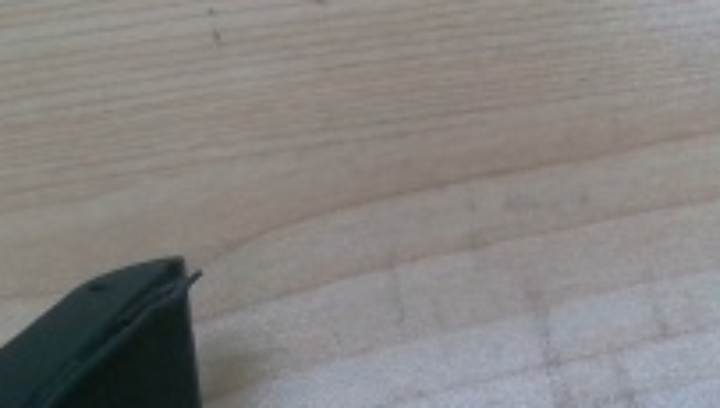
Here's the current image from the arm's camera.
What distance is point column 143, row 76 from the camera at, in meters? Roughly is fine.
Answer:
about 0.14 m
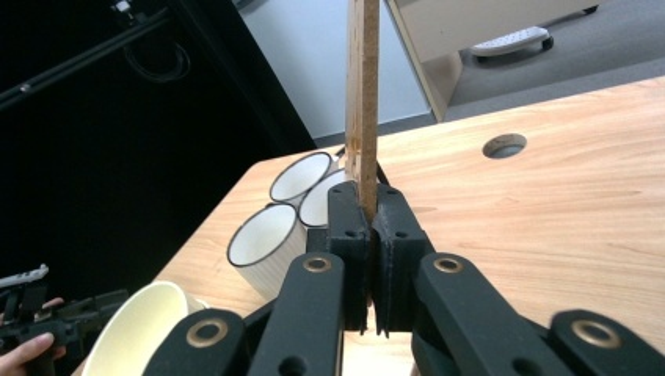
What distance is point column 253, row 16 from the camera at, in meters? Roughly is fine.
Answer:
about 1.69 m
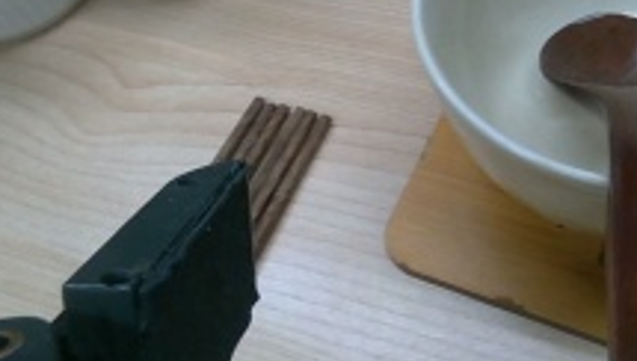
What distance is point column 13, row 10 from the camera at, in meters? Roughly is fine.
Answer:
about 0.30 m
